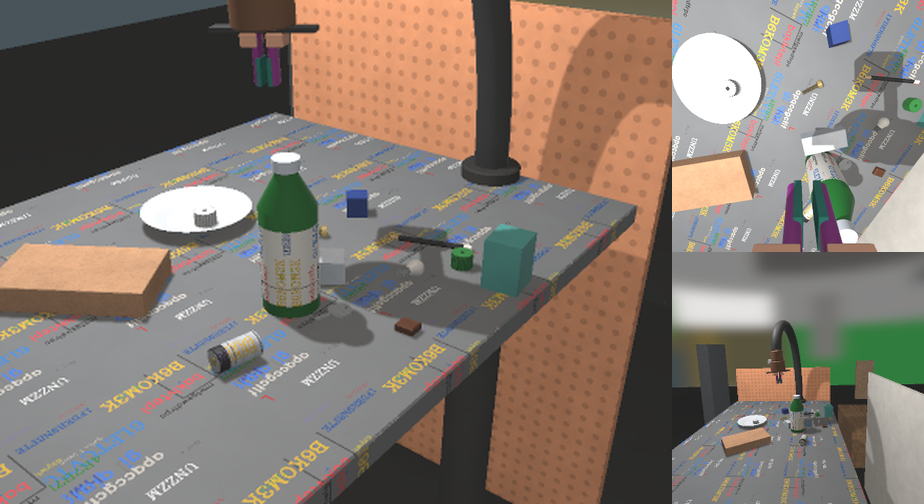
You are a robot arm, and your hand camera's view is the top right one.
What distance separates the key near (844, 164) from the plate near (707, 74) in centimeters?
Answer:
33.1 cm
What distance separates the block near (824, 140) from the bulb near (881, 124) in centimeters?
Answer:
12.0 cm
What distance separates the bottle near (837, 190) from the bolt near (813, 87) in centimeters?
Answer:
18.0 cm
